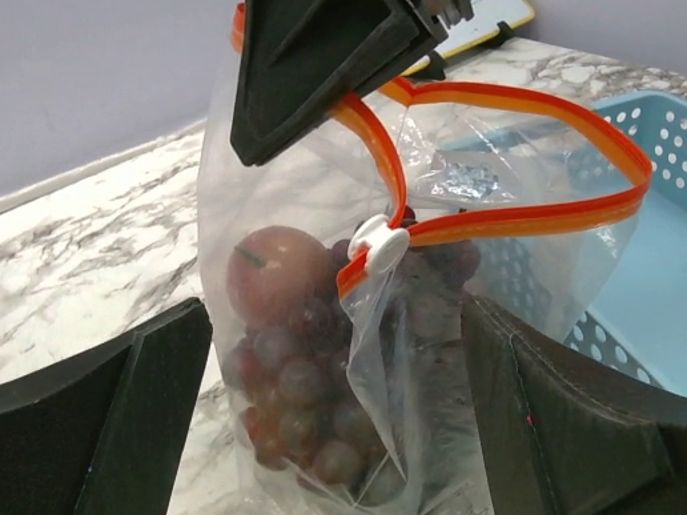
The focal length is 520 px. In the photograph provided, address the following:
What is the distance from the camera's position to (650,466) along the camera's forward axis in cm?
5.5

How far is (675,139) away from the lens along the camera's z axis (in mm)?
413

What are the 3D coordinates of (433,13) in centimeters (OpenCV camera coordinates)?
(2.8, -7.7, 16.1)

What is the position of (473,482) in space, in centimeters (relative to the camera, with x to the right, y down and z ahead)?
(7.0, 12.0, 27.9)

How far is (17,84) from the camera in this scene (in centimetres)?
55.4

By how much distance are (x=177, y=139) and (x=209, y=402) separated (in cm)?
40.4

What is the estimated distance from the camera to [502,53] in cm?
73.3

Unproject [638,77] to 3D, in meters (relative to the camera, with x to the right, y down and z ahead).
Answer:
(0.368, -0.224, 0.629)

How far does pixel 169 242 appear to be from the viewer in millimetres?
482

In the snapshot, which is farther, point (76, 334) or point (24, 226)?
point (24, 226)

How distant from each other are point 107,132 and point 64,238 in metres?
0.18

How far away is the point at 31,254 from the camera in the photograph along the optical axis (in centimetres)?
49.4

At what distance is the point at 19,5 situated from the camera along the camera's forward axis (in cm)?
52.2

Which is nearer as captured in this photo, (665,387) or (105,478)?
(105,478)

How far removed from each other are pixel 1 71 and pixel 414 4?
55.7cm

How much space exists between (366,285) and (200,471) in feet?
0.69

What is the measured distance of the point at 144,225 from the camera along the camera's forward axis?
50.9 cm

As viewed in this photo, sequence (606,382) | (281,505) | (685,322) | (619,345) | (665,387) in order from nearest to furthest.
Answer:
1. (606,382)
2. (665,387)
3. (619,345)
4. (281,505)
5. (685,322)

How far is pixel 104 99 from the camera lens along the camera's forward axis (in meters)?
0.61

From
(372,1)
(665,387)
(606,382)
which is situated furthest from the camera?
(665,387)

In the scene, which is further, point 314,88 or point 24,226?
point 24,226

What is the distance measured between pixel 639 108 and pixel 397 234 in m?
0.38

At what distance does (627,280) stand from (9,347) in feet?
1.53
